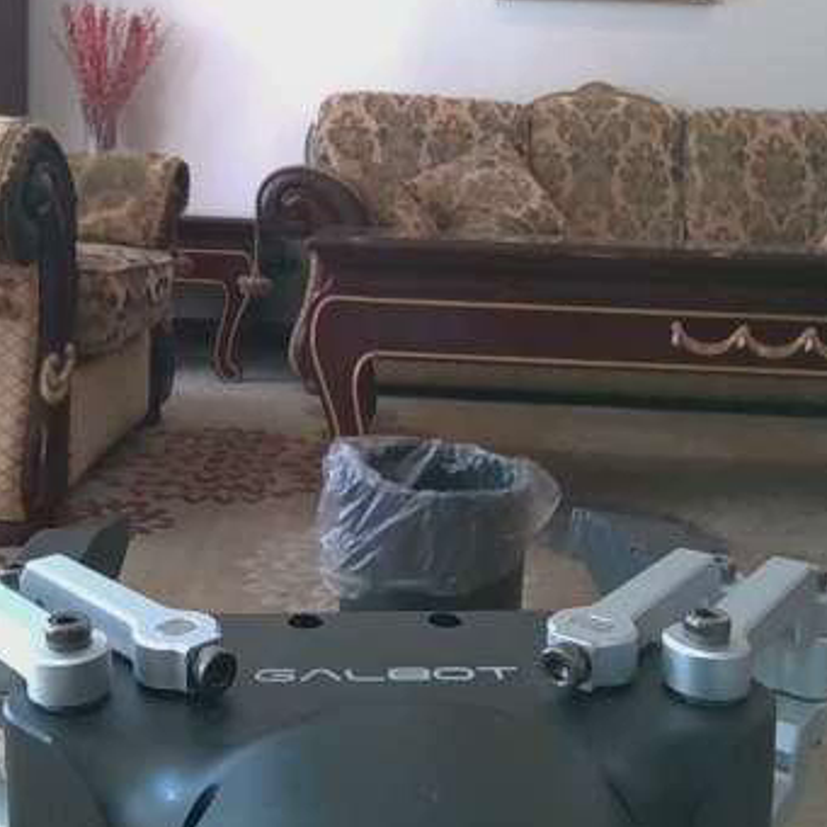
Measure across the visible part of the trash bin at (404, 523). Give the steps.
Physical span ≈ 24.3 cm
Edge pixels: (318, 520), (538, 528)
Span in the image = √((538 − 318)² + (528 − 520)²) = 220 px
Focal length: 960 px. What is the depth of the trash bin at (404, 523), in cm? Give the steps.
Distance from the camera = focal length × physical span ÷ span in the image = 960 × 24.3 ÷ 220 = 106.0 cm
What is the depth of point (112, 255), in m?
1.868
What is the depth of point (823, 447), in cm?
239.9
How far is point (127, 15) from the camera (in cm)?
366.9
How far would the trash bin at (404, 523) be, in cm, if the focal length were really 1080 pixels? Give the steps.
Distance from the camera = focal length × physical span ÷ span in the image = 1080 × 24.3 ÷ 220 = 119.3 cm
